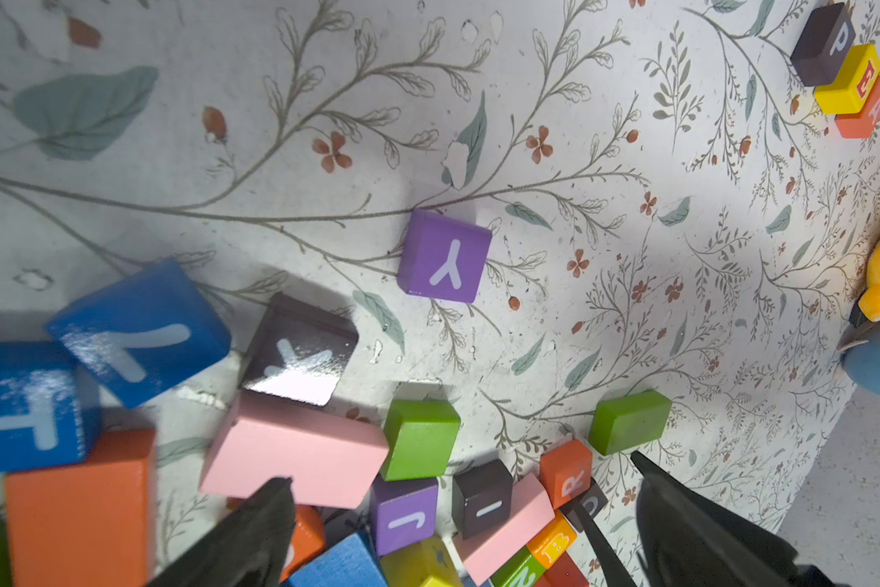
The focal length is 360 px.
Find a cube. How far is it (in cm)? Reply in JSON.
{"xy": [52, 407], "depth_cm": 9.6}
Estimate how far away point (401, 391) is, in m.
0.163
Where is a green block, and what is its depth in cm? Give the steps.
Position in the image: (630, 421)
Edges: (624, 397), (636, 446)
Size in pixels = √((636 − 624)² + (446 − 397)²) = 50 px
Physical size ≈ 3.4 cm
Distance = focal length × physical size ÷ size in pixels = 360 × 3.4 ÷ 50 = 24.5 cm
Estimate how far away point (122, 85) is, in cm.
9.5
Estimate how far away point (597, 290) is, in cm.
20.4
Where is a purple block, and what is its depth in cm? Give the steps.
Position in the image: (447, 246)
Edges: (403, 248), (484, 267)
Size in pixels = √((484 − 403)² + (267 − 248)²) = 83 px
Physical size ≈ 3.2 cm
Distance = focal length × physical size ÷ size in pixels = 360 × 3.2 ÷ 83 = 13.9 cm
